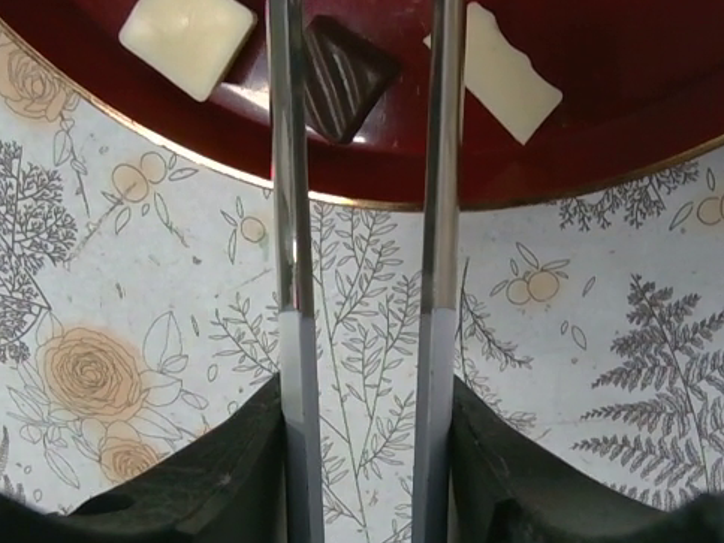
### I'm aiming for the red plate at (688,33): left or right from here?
right

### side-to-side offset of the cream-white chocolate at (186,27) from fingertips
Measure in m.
0.047 left

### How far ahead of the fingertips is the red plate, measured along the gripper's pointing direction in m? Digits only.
0.077

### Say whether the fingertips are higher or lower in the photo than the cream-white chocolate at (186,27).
lower

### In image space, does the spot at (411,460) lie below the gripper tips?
yes

